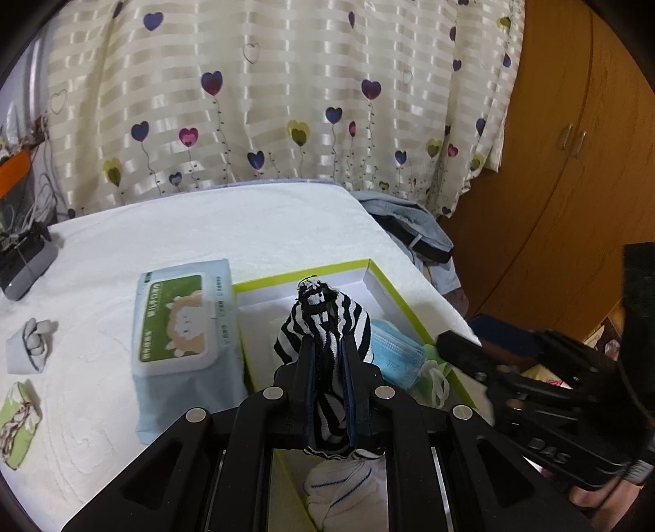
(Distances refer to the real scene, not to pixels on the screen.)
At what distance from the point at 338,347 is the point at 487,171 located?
3.134ft

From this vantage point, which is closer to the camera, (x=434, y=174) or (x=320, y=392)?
(x=320, y=392)

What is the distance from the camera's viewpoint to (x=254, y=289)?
0.761ft

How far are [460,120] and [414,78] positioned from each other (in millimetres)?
219

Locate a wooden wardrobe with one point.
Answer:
(573, 164)

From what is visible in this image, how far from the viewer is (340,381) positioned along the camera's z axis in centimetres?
10.4

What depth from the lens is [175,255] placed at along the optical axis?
0.283 metres

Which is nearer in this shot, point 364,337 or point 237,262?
point 364,337

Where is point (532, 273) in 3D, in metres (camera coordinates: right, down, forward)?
(0.703, -0.016, 0.655)

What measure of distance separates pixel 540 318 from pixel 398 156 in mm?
743

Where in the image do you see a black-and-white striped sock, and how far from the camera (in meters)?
(324,315), 0.120 meters

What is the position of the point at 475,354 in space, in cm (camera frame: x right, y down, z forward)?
(8.1, 4.1, 11.5)

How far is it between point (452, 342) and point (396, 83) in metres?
0.725

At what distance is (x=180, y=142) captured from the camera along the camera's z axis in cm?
45.1

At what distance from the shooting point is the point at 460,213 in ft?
2.934

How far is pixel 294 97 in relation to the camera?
0.497 m

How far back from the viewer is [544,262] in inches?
23.72

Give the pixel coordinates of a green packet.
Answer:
[19,422]

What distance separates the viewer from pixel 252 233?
333 millimetres

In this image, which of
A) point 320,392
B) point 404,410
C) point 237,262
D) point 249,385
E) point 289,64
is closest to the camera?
point 404,410
